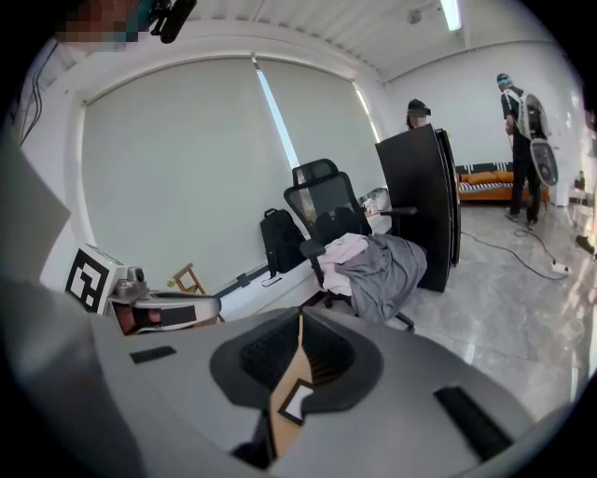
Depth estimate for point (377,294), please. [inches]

20.2 inches

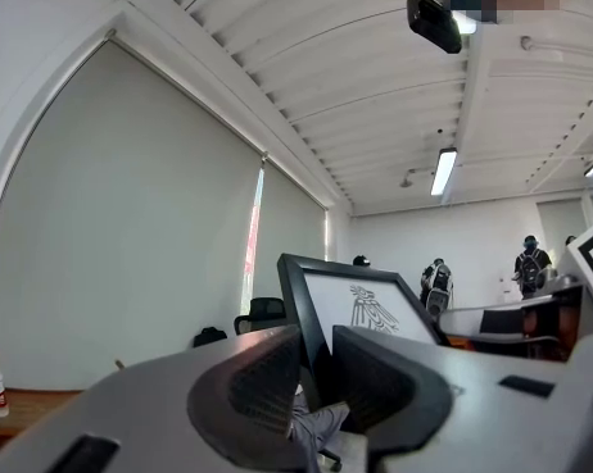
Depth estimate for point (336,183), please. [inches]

130.6 inches

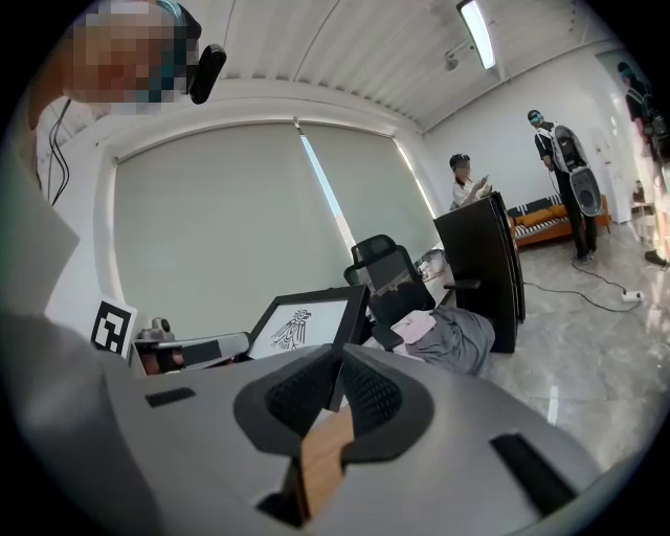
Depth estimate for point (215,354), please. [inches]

5.2 inches

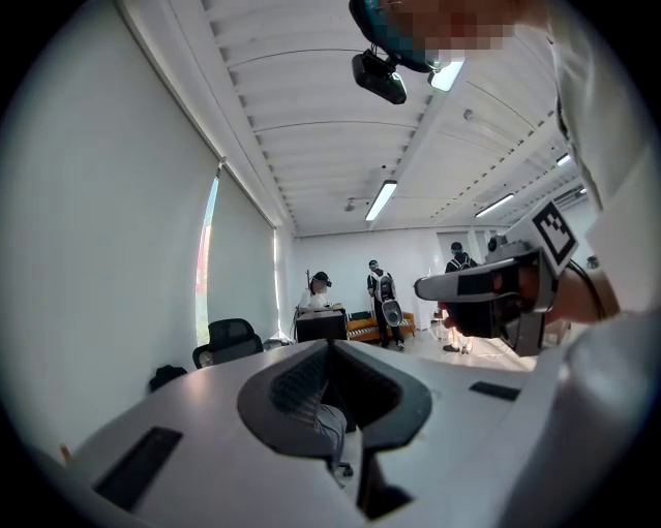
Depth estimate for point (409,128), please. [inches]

54.5 inches

